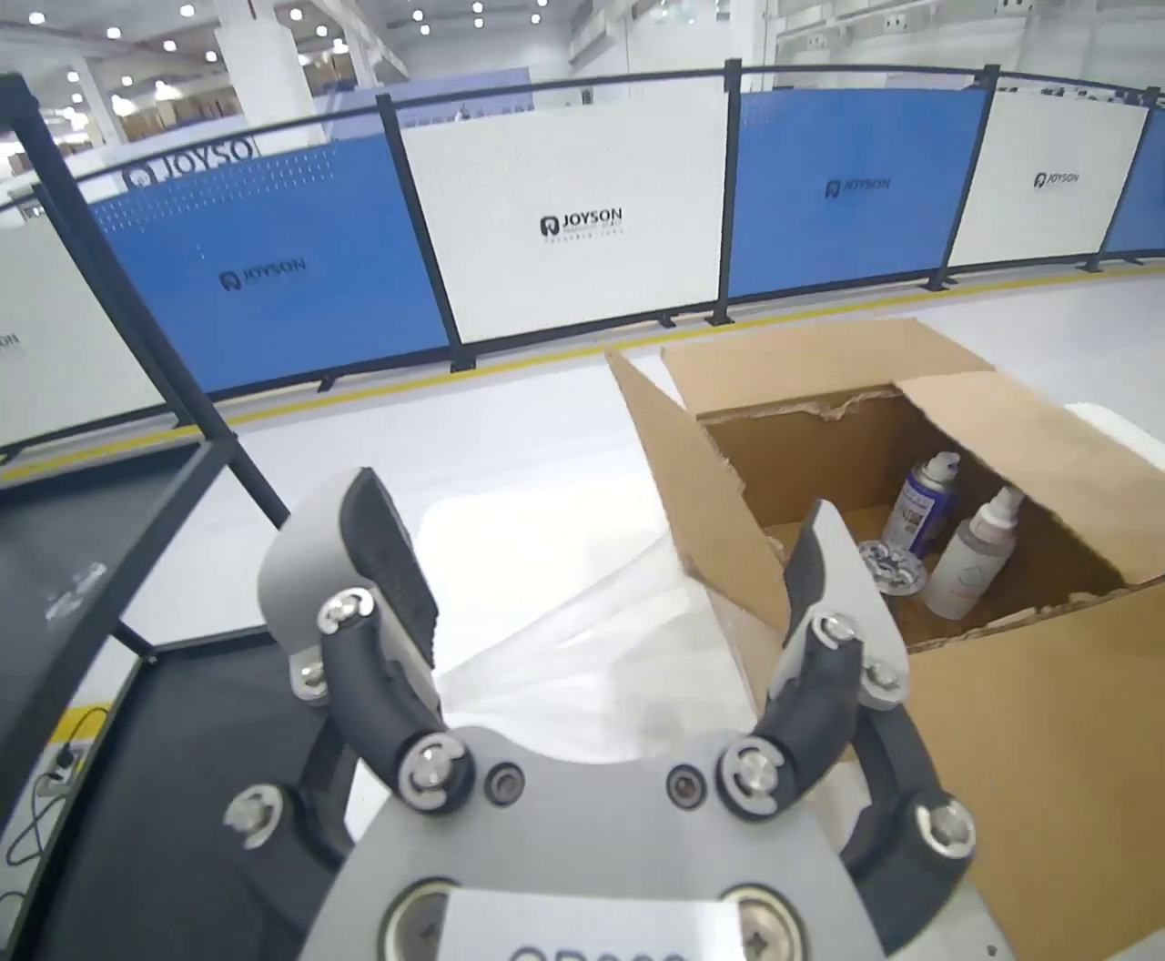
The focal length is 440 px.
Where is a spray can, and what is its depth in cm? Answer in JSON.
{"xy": [921, 511], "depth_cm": 37.9}
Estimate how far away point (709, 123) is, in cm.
196.5
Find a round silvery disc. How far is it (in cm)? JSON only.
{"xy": [893, 564], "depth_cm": 35.3}
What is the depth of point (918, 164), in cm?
221.0
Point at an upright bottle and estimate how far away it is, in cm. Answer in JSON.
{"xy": [975, 564], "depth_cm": 32.2}
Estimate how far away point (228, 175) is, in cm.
174.7
